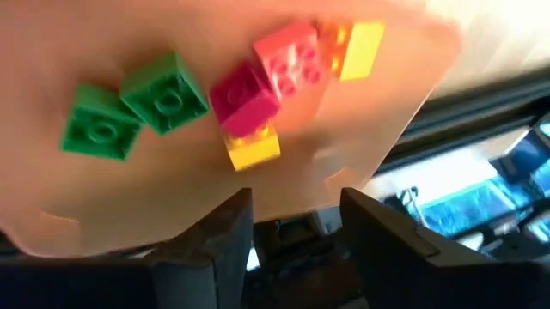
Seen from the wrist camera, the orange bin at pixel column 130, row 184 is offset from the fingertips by 4 inches to the left.
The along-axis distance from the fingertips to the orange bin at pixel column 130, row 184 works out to 3 inches.
